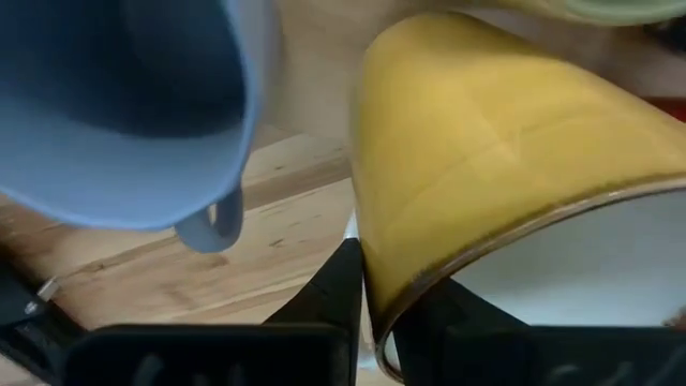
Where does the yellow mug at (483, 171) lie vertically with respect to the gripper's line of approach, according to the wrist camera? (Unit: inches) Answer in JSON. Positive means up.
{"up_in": 1.5}
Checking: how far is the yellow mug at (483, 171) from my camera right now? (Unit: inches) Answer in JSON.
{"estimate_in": 2.6}
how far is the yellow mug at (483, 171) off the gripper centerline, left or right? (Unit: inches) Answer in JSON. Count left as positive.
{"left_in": -0.6}
